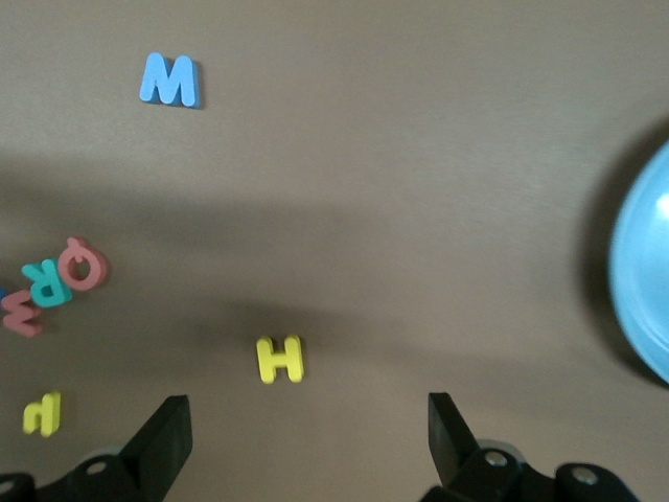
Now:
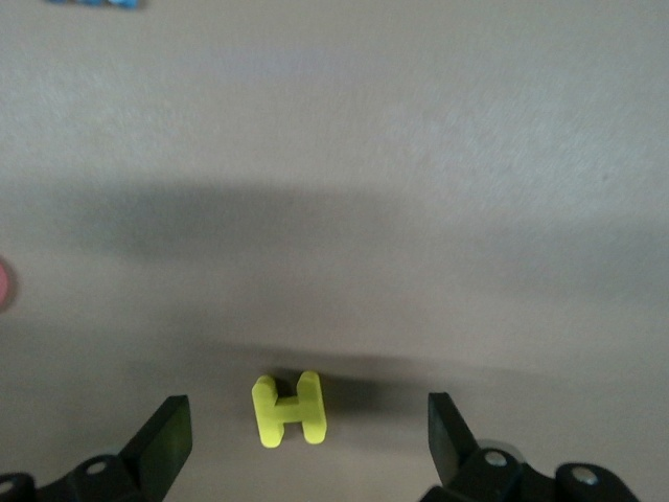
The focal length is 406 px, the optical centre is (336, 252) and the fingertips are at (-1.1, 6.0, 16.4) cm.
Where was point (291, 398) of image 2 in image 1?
[281, 351]
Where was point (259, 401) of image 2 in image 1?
[261, 351]
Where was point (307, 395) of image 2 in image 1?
[292, 350]
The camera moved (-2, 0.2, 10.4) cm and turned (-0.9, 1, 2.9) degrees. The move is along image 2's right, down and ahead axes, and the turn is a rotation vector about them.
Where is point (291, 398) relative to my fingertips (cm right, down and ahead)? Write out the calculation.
In image 1: (281, 351)
Lens distortion: small
With the camera's turn undone = (281, 351) rotated by (0.9, -1, -2.9) degrees = (279, 347)
Disparity in y = 347 - 398 = -51 px
Pixels from centre = 347 - 252 = 95 px
Depth = (focal length * move down - pixels from centre * move ahead) / disparity = (406 * 0.2 - 95 * 10.4) / (-51) = (81.2 - 988) / (-51) = -906.8 / (-51) = 17.8 cm
Right of the camera = (x - centre x) * depth / focal length = (291 - 336) * 17.8 / 406 = -2.0 cm
Down from the camera = (y - centre y) * depth / focal length = (398 - 252) * 17.8 / 406 = 6.4 cm
Offset = (right, down, depth) - fingertips = (-2.0, 6.4, 17.8) - (-1.1, 6.0, 16.4) = (-0.9, 0.4, 1.4) cm
Between the fingers? maybe
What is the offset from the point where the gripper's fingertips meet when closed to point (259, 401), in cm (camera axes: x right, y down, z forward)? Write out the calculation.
In image 1: (261, 351)
Lens distortion: small
With the camera's turn undone = (261, 351) rotated by (0.9, -1, -2.9) degrees = (259, 348)
Disparity in y = 348 - 401 = -53 px
Pixels from centre = 348 - 252 = 96 px
Depth = (focal length * move down - pixels from centre * move ahead) / disparity = (406 * 0.2 - 96 * 10.4) / (-53) = (81.2 - 998.4) / (-53) = -917.2 / (-53) = 17.3 cm
Right of the camera = (x - centre x) * depth / focal length = (259 - 336) * 17.3 / 406 = -3.3 cm
Down from the camera = (y - centre y) * depth / focal length = (401 - 252) * 17.3 / 406 = 6.3 cm
Offset = (right, down, depth) - fingertips = (-3.3, 6.3, 17.3) - (-1.1, 6.0, 16.4) = (-2.2, 0.3, 0.9) cm
Between the fingers? maybe
